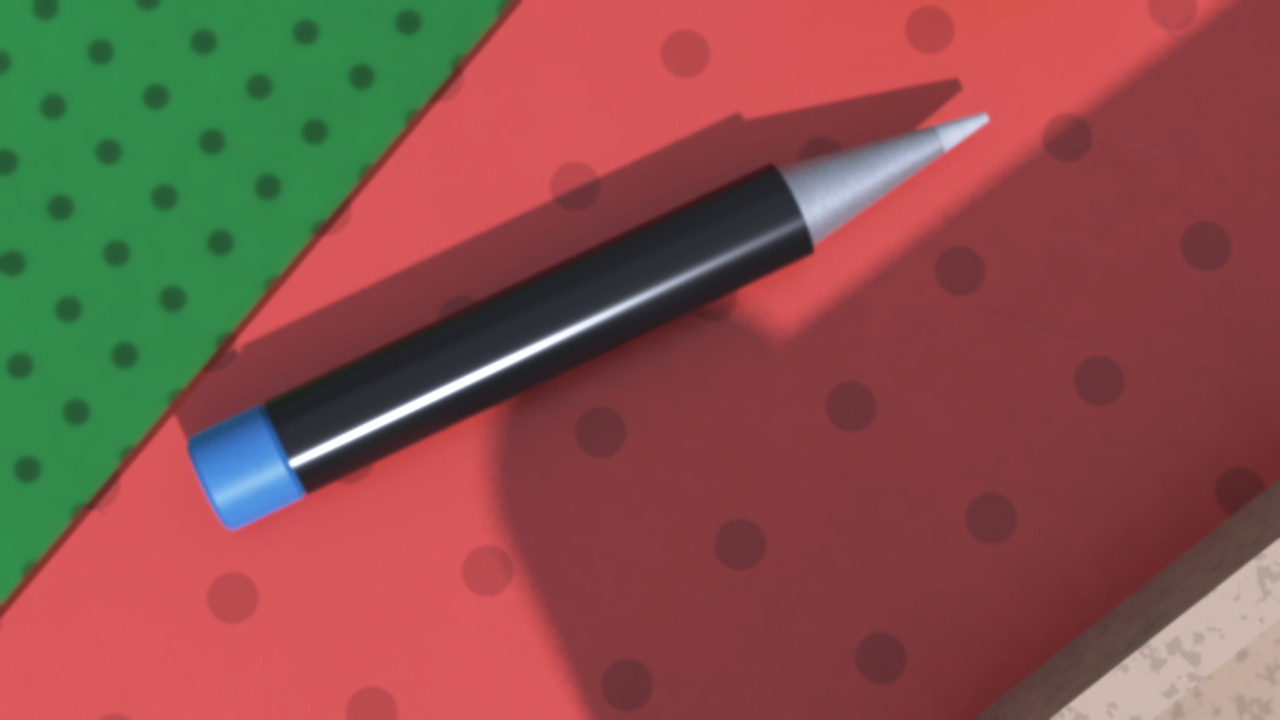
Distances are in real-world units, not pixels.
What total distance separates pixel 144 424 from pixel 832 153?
742mm

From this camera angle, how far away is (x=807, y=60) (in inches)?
17.56

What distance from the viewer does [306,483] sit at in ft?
1.380

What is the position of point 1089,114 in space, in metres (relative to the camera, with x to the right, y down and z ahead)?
(0.077, -0.042, 0.446)

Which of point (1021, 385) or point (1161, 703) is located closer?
point (1161, 703)

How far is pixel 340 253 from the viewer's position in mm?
439

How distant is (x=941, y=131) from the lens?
433 mm

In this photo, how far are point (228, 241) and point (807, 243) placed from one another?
29.34 inches

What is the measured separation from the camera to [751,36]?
446mm

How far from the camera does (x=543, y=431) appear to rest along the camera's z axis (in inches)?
17.15

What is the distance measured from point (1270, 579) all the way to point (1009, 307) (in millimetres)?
93

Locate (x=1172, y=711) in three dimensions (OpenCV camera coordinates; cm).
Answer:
(8.8, 5.8, 42.8)

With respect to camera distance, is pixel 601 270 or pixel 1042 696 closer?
pixel 1042 696

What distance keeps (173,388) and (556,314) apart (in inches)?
28.99

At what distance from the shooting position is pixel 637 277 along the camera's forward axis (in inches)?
16.64

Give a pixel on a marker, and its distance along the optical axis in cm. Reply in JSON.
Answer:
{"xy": [547, 324], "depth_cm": 42.1}

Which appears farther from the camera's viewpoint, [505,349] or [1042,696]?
[505,349]

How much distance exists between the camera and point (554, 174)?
0.442m
